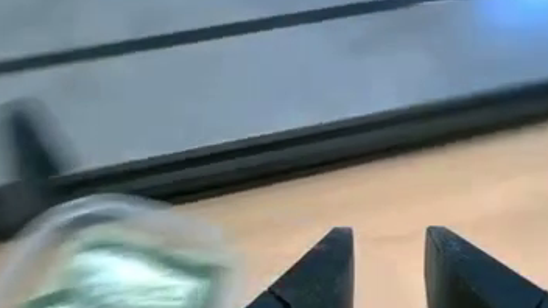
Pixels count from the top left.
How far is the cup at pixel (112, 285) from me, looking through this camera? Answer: Roughly 178 millimetres.
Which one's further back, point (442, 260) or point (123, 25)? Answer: Point (123, 25) is further away.
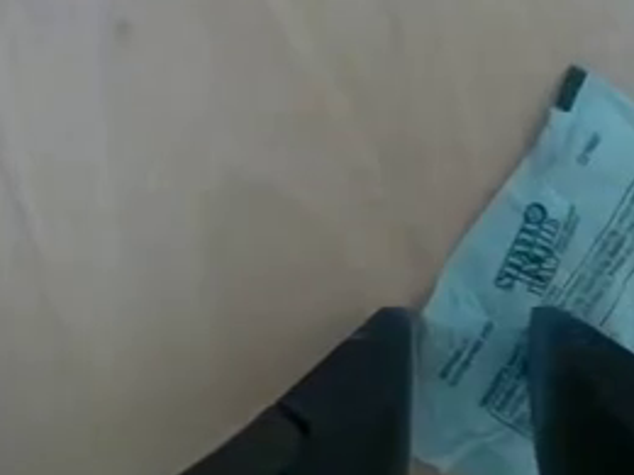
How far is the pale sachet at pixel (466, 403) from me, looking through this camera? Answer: Roughly 111 millimetres.
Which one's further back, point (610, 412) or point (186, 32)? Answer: Point (186, 32) is further away.
